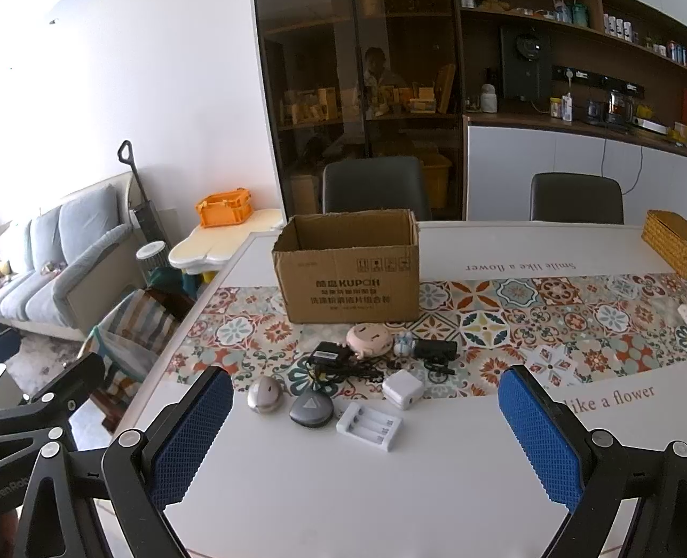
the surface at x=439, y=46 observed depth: 111.7 cm
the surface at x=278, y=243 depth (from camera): 55.2 cm
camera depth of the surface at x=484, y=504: 28.2 cm
